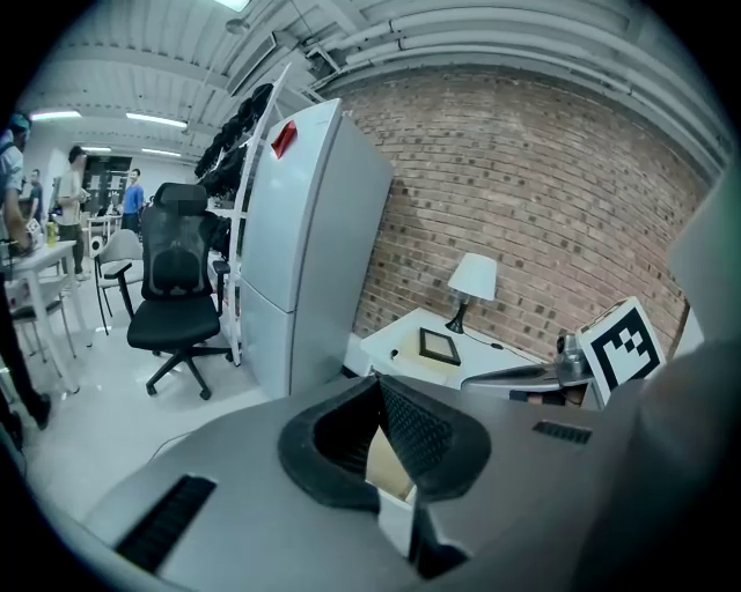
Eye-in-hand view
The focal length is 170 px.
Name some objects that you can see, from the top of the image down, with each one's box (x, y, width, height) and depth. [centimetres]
- white refrigerator: [240, 99, 152, 299], 57.2 cm
- white table lamp: [446, 253, 51, 81], 67.6 cm
- black picture frame: [419, 327, 42, 40], 41.9 cm

